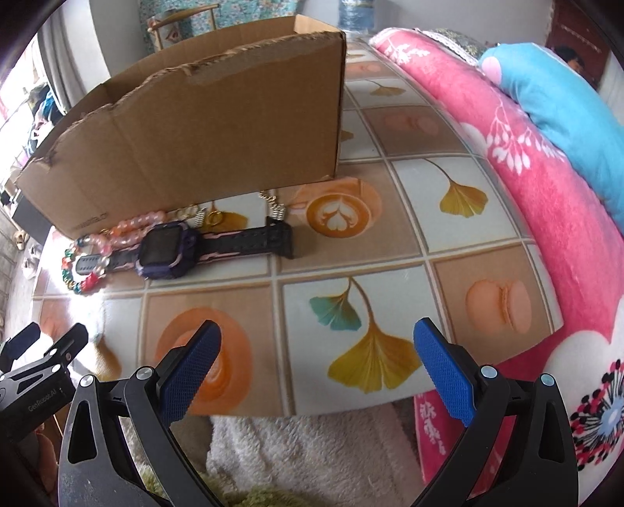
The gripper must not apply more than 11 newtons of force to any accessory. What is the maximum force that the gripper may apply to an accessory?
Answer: 11 newtons
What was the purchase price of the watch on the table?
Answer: Cannot tell from the photo
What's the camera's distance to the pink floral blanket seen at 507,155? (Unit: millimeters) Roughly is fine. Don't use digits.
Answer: two hundred five millimetres
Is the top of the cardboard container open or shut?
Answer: Open
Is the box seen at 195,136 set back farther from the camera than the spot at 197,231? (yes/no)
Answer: no
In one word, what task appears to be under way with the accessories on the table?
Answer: Tidying
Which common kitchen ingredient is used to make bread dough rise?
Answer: Yeast
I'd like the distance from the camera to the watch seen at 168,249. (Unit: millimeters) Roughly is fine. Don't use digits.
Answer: one hundred thirty-nine millimetres
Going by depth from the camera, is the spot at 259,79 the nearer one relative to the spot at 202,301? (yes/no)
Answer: yes
